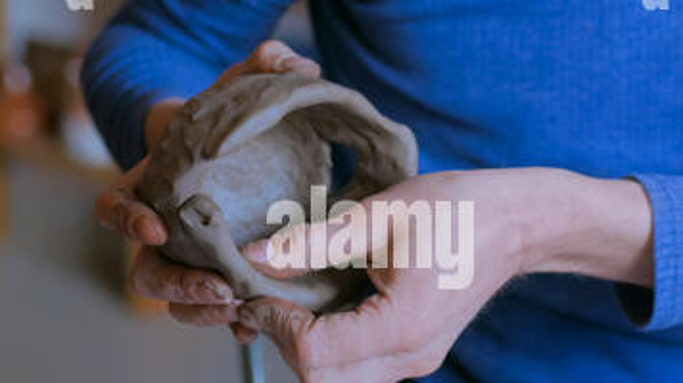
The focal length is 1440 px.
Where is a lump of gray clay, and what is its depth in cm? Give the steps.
Pixel: (263, 171)
Edges: (164, 221), (392, 121)
Size in the image = √((392 − 164)² + (221 − 121)²) = 249 px
Real size ≈ 12.5 cm
Depth = focal length × real size / size in the image = 1440 × 12.5 / 249 = 72.3 cm
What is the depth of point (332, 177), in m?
0.771
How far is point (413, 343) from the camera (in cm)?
71.6
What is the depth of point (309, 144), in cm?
75.7
